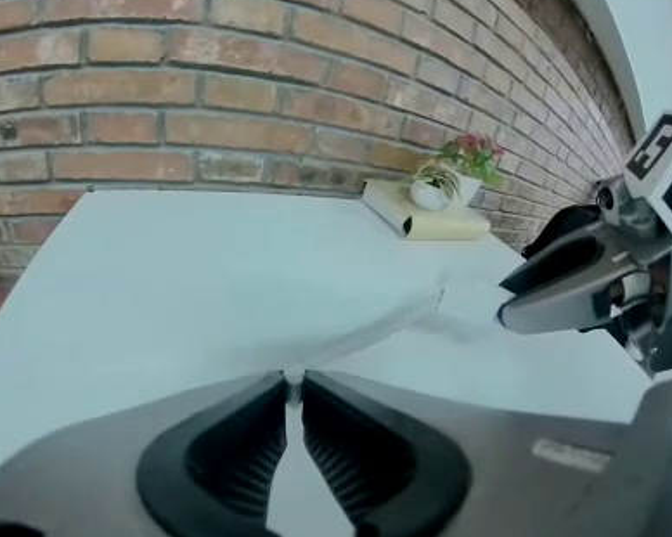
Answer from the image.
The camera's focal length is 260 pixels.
estimated 3D distance, pixel (170, 56) to pixel (440, 113) = 497mm.
estimated 3D distance, pixel (94, 319) to pixel (414, 82) = 577mm.
estimated 3D distance, pixel (71, 288) to pixel (418, 175) = 458mm.
pixel (440, 113) camera range = 479mm.
pixel (94, 319) compared to pixel (418, 175), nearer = Pixel (94, 319).
pixel (414, 82) observed depth = 415mm.
